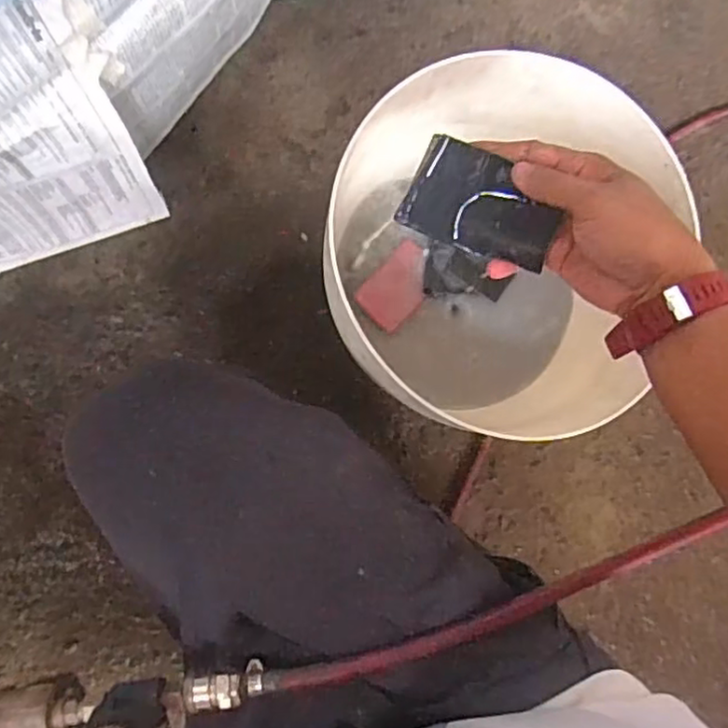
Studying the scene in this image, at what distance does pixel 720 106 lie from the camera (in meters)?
0.910

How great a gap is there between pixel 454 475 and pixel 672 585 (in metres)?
0.313

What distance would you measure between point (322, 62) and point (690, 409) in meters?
0.648

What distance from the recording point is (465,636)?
41.9 centimetres

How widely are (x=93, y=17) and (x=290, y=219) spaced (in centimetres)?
38.7

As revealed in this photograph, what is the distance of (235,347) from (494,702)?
1.638ft

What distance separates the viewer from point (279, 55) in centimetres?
83.0

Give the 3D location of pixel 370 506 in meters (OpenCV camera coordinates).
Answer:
(0.004, 0.099, 0.454)

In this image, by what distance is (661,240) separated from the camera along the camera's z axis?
0.397 meters

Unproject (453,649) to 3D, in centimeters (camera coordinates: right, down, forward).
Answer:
(5.7, 18.3, 42.0)

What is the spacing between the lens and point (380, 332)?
0.698 meters

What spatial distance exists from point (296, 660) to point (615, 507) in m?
0.548

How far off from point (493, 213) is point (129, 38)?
0.303 m

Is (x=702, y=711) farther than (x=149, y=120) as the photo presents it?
Yes

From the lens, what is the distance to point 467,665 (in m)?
0.420

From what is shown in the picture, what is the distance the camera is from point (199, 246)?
2.614ft

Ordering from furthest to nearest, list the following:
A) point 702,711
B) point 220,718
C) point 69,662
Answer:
point 702,711 → point 69,662 → point 220,718

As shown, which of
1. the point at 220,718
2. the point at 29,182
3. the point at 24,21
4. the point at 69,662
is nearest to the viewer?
the point at 24,21

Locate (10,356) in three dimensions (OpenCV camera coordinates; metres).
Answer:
(-0.411, -0.009, 0.761)

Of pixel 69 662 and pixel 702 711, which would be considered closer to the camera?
pixel 69 662

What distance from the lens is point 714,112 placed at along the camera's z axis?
2.987 feet

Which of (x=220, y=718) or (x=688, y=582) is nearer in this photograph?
(x=220, y=718)

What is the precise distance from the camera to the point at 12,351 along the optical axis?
2.501 ft
